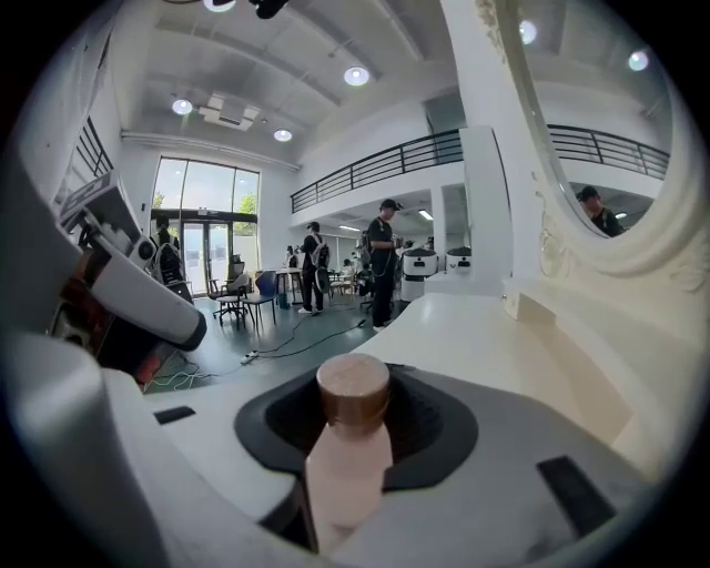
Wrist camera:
The distance between the lens and the surface at (321, 284) is 10 feet.
Depth comparison of the surface at (386, 181) and the surface at (220, 272): the farther is the surface at (220, 272).
The scene depth at the surface at (235, 188) is 15 feet.
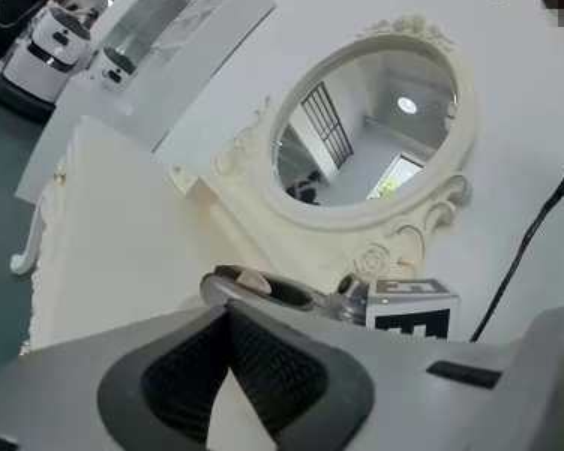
The distance between the lens and the surface at (51, 201) is 1 foot.
Depth comparison of the surface at (39, 273) and the surface at (60, 24): the farther is the surface at (60, 24).
The scene depth at the surface at (345, 44) is 2 feet.
